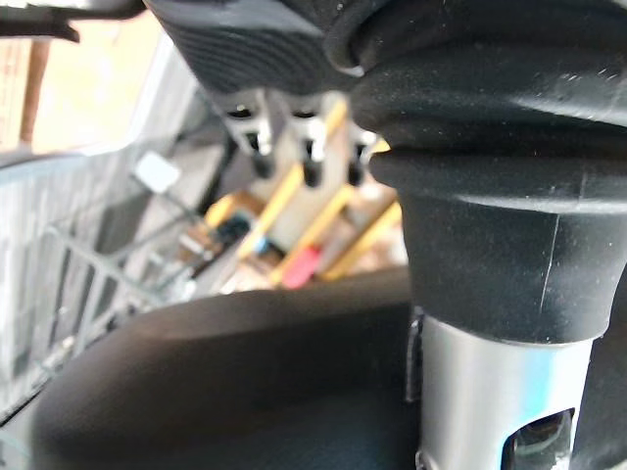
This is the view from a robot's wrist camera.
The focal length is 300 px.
[request] Report the depth value at the spot at pixel (377, 418). Answer in a sentence.
[reply] The spot at pixel (377, 418) sits 113 mm from the camera.
[request] Could you estimate how much farther the spot at pixel (156, 335) is from the camera than the spot at pixel (510, 360)? Answer in a sentence.
[reply] The difference in camera distance, the spot at pixel (156, 335) minus the spot at pixel (510, 360), is 66 mm.
[request] Camera-to-spot at pixel (517, 84) range? Answer in a sentence.
[reply] Seen from the camera, the spot at pixel (517, 84) lies at a depth of 51 mm.
[request] how far past the spot at pixel (384, 135) is the spot at pixel (244, 325), depth-wise
Answer in a sentence.
[reply] The depth gap between the spot at pixel (384, 135) and the farther spot at pixel (244, 325) is 62 mm.
[request] What's the camera depth reading for the spot at pixel (562, 436)? Answer in a sentence.
[reply] The camera sees the spot at pixel (562, 436) at a depth of 80 mm.
[request] What's the spatial distance between the spot at pixel (517, 84) and the spot at pixel (510, 360)? Answer in a sentence.
[reply] Between the spot at pixel (517, 84) and the spot at pixel (510, 360), the distance is 61 mm.
